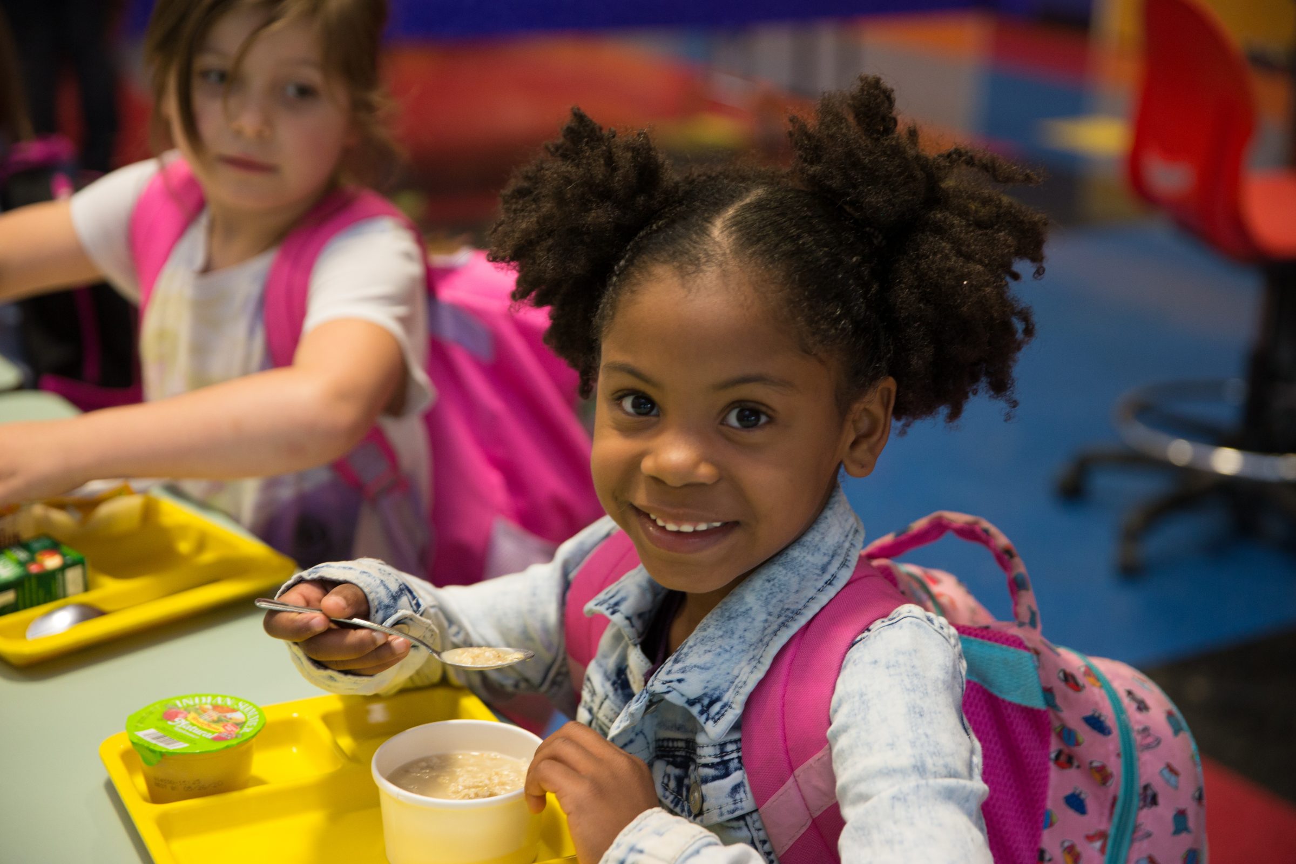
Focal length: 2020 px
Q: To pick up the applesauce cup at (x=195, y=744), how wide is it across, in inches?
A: Maybe 2.5 in.
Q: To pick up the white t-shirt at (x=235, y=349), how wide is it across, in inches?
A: Maybe 12.0 in.
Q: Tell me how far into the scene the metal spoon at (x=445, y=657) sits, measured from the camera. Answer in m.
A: The metal spoon at (x=445, y=657) sits about 1.044 m away.
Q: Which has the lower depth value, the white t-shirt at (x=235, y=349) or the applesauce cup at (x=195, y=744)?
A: That's the applesauce cup.
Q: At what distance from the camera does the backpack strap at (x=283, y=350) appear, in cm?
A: Approximately 131.2 cm.
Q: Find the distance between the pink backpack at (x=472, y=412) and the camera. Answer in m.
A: 1.355 m from the camera.
